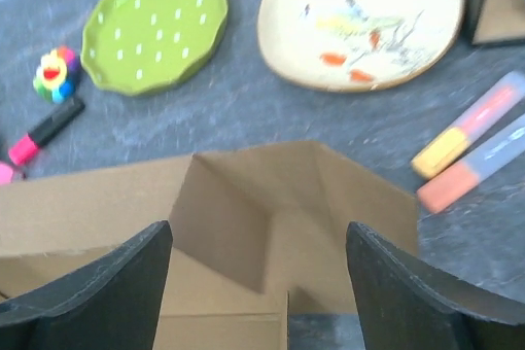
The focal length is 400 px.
the bird plate at pixel (361, 11) horizontal side vs hand: right
forward gap from the jaw tips along the gripper's pointing direction to the bird plate at pixel (361, 11): 30 cm
end effector approach offset of the pink highlighter at pixel (53, 125): 27 cm
the pink highlighter at pixel (53, 125) sideways correction: 24 cm to the left
the box at pixel (258, 215) distance from lens: 23 cm
